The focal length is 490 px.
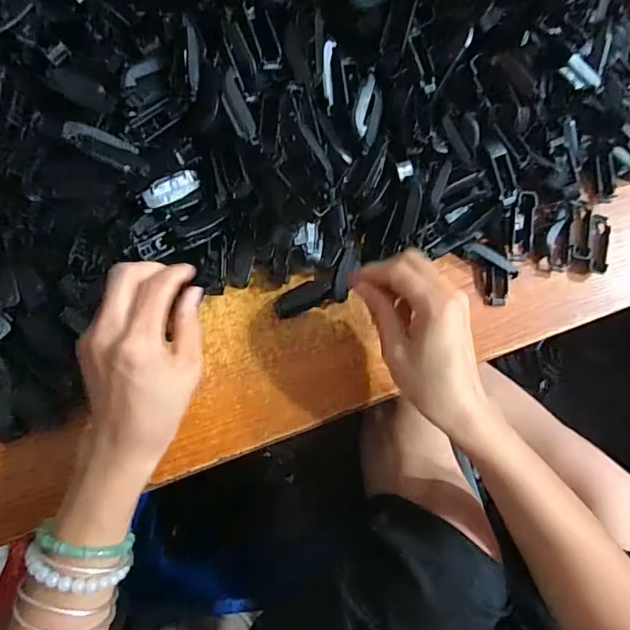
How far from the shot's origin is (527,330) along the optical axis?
1.384 feet

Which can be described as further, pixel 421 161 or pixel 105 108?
pixel 421 161

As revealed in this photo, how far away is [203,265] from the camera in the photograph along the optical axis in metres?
0.368

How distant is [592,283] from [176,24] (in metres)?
0.392

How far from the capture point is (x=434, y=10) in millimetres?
351

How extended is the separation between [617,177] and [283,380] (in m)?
0.350

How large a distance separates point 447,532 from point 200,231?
27.8 cm

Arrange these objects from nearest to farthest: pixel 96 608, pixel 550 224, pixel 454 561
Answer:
pixel 96 608 → pixel 454 561 → pixel 550 224

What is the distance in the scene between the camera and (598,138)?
439 millimetres

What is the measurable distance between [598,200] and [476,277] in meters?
0.135

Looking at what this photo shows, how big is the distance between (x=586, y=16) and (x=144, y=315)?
1.375 feet

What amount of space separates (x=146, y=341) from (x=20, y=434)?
0.168 meters

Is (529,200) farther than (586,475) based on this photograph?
No

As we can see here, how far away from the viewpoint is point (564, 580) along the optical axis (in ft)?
1.063

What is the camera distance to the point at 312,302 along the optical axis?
16.02 inches

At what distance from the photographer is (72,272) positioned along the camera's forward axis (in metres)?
0.337

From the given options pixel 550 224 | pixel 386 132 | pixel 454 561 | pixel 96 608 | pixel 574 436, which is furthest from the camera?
pixel 574 436

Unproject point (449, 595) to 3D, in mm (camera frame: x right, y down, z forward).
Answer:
(89, 186, 335)

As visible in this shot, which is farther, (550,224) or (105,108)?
(550,224)

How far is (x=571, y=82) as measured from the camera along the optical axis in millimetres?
403

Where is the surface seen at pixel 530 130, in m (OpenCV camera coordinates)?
(0.179, -0.154, 0.408)

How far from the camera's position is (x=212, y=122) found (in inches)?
13.30

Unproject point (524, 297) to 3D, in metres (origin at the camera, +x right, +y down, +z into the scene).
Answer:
(0.180, -0.016, 0.430)
